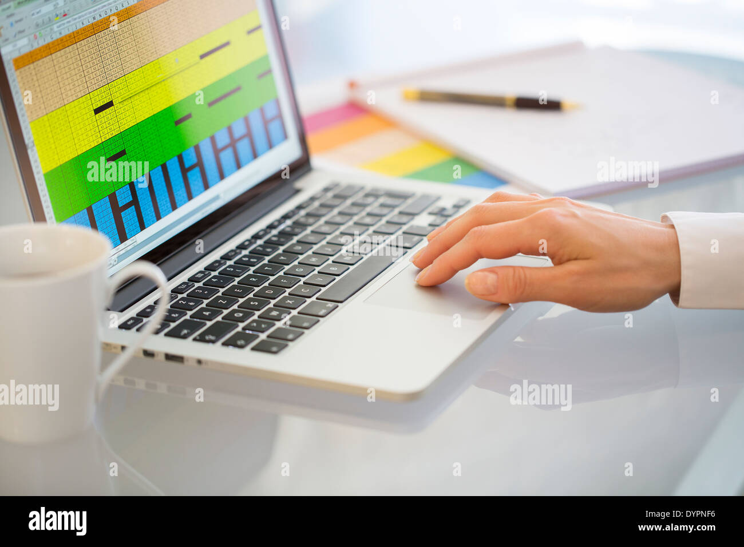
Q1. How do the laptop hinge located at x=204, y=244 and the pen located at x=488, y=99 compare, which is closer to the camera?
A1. the laptop hinge

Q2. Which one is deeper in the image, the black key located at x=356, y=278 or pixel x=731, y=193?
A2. pixel x=731, y=193

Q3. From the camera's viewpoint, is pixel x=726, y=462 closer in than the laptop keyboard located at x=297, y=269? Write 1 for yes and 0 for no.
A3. 1

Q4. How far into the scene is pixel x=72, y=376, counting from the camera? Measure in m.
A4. about 0.598 m

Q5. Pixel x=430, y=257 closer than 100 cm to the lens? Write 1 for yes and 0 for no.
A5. 1

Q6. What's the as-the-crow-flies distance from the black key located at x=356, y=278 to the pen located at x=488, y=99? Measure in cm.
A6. about 35.2 cm

